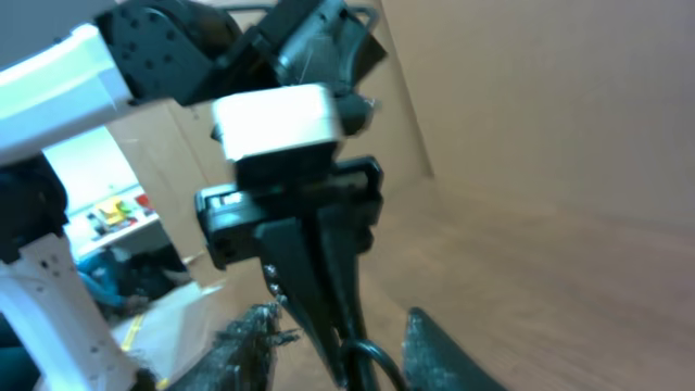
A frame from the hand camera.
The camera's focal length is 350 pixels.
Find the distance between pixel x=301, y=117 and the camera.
around 12 centimetres
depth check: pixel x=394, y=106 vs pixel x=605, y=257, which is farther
pixel x=394, y=106
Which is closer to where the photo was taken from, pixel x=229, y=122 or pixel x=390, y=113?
pixel x=229, y=122
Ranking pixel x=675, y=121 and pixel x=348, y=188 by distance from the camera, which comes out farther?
pixel x=675, y=121
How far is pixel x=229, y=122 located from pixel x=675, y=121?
around 58 centimetres
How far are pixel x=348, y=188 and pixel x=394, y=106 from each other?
around 94 centimetres
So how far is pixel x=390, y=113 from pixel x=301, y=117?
around 99 centimetres
